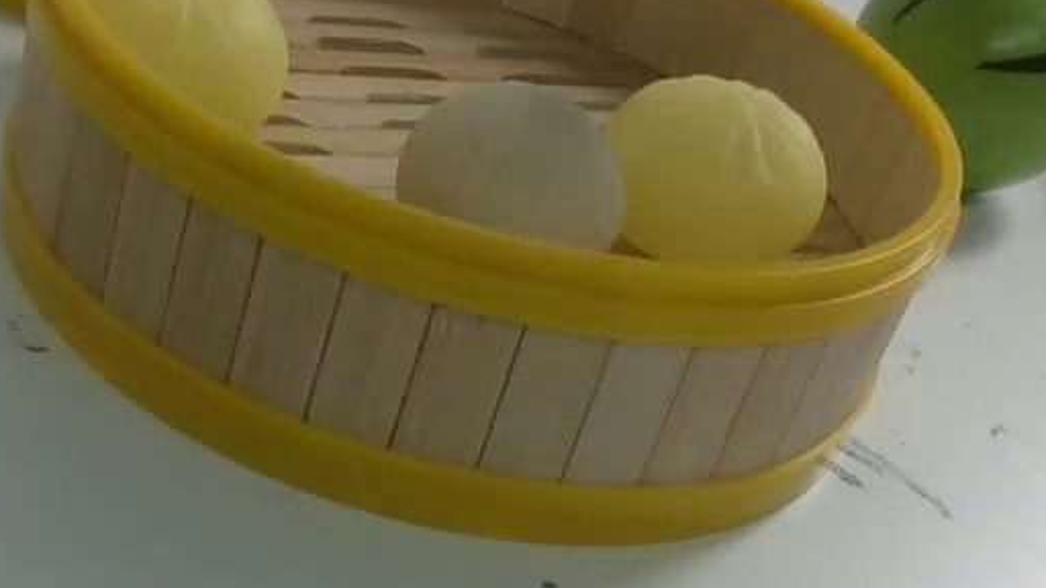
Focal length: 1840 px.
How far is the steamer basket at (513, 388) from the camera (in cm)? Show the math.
Actual span ≈ 19.6 cm
Edges: (26, 55), (891, 334)
Span in pixels = sqrt((891 - 26)^2 + (334 - 55)^2) = 909 px
Depth = focal length * actual span / span in pixels = 1840 * 19.6 / 909 = 39.7 cm
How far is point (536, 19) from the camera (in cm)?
53.3
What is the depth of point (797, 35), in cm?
49.6
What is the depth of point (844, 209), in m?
0.483
